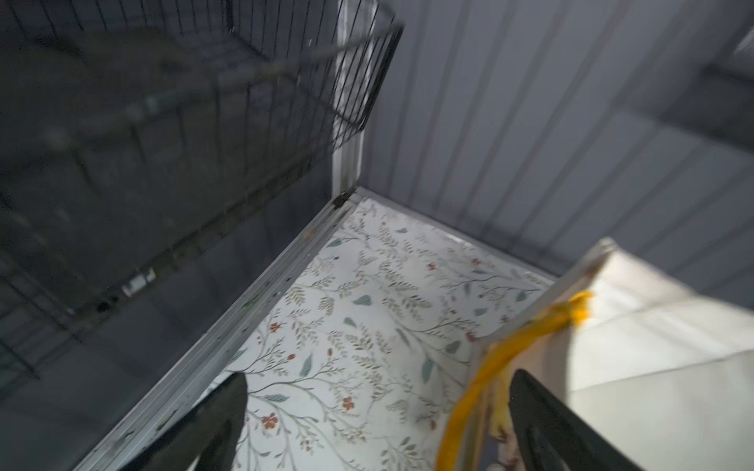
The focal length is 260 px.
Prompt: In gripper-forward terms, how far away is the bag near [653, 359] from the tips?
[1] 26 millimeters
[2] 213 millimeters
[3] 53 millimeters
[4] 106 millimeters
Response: 4

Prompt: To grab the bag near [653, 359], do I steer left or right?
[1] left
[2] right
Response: 2

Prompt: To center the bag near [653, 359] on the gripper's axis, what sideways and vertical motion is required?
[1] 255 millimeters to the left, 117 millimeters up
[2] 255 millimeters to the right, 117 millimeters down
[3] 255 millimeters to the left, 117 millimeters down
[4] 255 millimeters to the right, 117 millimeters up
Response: 2

